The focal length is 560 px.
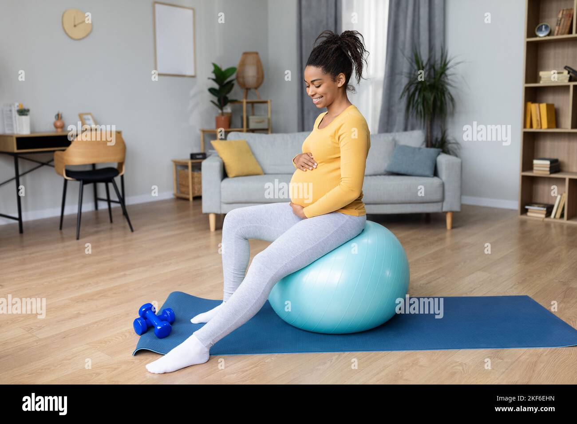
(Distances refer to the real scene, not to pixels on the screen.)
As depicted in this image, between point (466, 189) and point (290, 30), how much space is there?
8.99ft

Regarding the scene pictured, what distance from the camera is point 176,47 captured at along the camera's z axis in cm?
571

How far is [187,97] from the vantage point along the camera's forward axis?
19.4 ft

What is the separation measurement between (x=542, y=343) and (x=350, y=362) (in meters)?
0.77

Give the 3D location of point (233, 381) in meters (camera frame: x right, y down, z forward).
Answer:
(-0.18, 0.57, 1.86)

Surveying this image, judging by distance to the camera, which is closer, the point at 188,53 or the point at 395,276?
the point at 395,276

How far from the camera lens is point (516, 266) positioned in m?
3.25

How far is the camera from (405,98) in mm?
5492

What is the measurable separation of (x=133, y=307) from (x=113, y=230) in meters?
1.83

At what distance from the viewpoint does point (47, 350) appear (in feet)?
7.07

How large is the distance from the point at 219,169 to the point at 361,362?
2532 mm

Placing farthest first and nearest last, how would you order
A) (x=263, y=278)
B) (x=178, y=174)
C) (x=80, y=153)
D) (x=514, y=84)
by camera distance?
(x=178, y=174) > (x=514, y=84) > (x=80, y=153) > (x=263, y=278)

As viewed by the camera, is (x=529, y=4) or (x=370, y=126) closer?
(x=529, y=4)

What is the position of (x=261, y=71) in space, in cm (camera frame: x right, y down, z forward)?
(-30, -154, 612)

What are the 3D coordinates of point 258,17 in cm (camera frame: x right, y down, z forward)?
(-35, -228, 651)

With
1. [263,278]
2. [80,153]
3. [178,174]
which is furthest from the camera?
[178,174]

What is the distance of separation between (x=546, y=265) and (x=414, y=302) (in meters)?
1.15

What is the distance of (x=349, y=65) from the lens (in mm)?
2094

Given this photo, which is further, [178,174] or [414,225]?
[178,174]

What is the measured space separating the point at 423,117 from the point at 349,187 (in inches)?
136

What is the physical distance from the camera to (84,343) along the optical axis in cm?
222

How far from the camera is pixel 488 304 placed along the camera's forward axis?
259 cm

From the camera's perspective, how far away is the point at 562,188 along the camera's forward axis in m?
4.72
